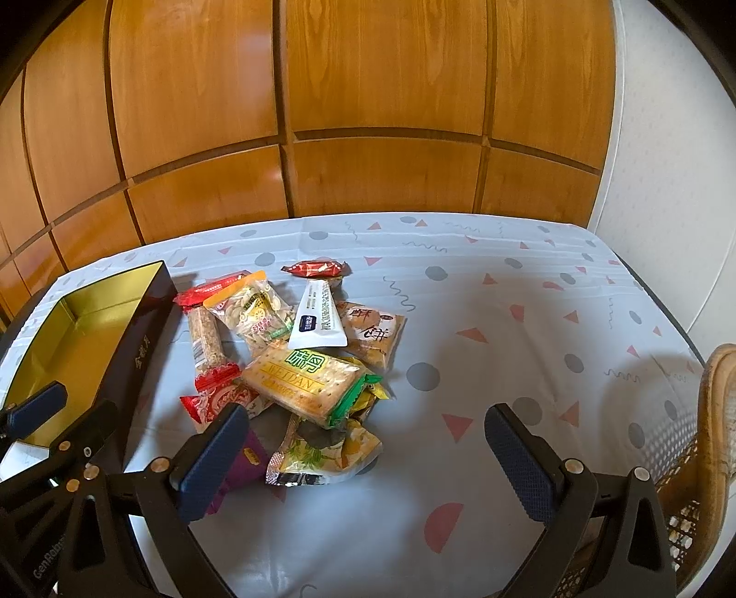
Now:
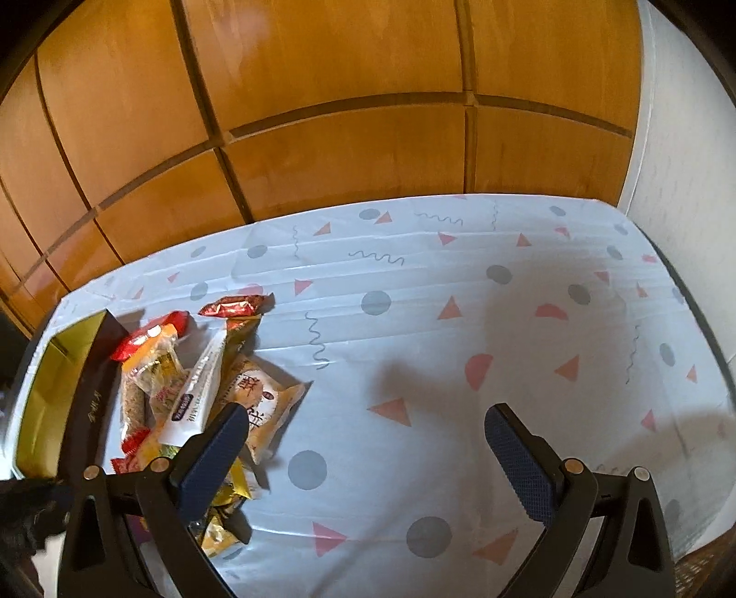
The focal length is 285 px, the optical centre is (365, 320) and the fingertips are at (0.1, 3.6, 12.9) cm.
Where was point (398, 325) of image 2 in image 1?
[457, 286]
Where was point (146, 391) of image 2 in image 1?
[232, 327]
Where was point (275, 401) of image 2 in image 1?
[394, 320]
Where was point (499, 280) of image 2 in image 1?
[514, 266]
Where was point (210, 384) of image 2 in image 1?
[333, 308]
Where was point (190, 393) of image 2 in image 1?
[311, 314]
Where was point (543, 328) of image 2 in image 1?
[550, 294]
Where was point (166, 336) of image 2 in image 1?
[255, 280]
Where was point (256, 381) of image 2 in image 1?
[369, 310]
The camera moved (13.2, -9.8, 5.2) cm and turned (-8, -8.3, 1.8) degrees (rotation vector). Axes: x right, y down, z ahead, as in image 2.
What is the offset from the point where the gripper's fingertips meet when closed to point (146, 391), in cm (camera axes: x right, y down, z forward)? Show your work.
In image 1: (232, 327)
Lens distortion: too large to triangulate
Depth by eye ≈ 22.1 cm
Right of the camera ≈ -22.4 cm
Down from the camera ≈ 7.2 cm
Offset = (right, down, depth) − fingertips = (-22.4, 7.2, 22.1) − (0.1, 3.6, 12.9) = (-22.5, 3.6, 9.2) cm
Is that point where the fingertips would close? no
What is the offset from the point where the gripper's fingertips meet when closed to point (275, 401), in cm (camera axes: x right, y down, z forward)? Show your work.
In image 1: (394, 320)
Lens distortion: small
Corrected for the turn = (394, 320) rotated by (8, 8.3, -1.8) degrees = (437, 278)
Shift in x = 437 − 275 = 162 px
Pixels from centre = 437 − 365 = 72 px
Depth = (focal length × move right − pixels from centre × move ahead) / shift = (285 × 13.2 − 72 × 5.2) / 162 = (3762 − 374.4) / 162 = 3387.6 / 162 = 20.9 cm
Right of the camera ≈ -7.0 cm
Down from the camera ≈ 6.3 cm
Offset = (right, down, depth) − fingertips = (-7.0, 6.3, 20.9) − (0.1, 3.6, 12.9) = (-7.1, 2.7, 8.0) cm
Is that point where the fingertips would close? no
